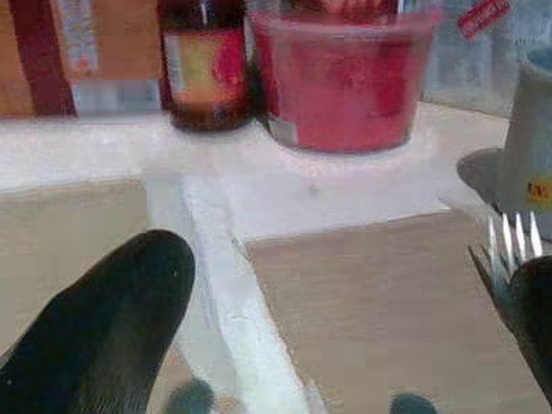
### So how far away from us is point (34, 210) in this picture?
0.305m

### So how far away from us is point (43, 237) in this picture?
0.280m

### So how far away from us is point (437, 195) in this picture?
0.313m

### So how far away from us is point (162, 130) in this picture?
0.411m

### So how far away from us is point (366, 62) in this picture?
0.332m

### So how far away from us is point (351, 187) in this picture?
0.325m

